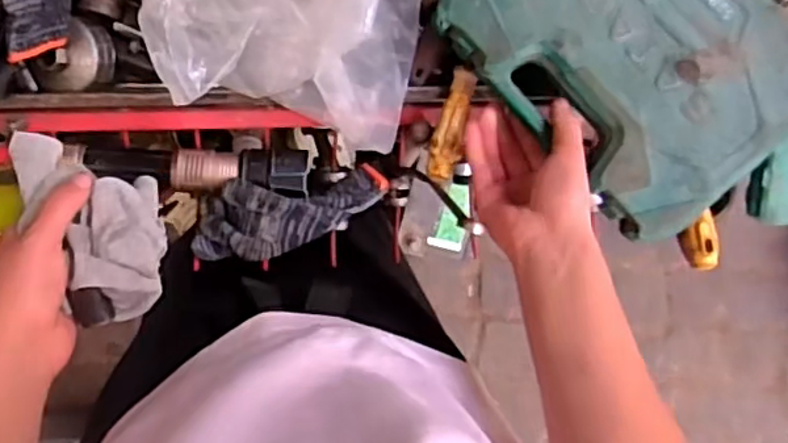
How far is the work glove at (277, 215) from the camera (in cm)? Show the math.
Edge pixels: (199, 213), (385, 195)
Actual size: about 15.8 cm
Apparent size = sqrt((385 - 199)^2 + (213 - 195)^2) = 187 px
Focal length: about 760 px
Depth = focal length * actual size / apparent size = 760 * 15.8 / 187 = 64.2 cm
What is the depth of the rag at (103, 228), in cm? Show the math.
Edge pixels: (15, 132), (140, 316)
Actual size: about 14.6 cm
Apparent size = sqrt((140 - 15)^2 + (316 - 132)^2) = 222 px
Depth = focal length * actual size / apparent size = 760 * 14.6 / 222 = 50.0 cm
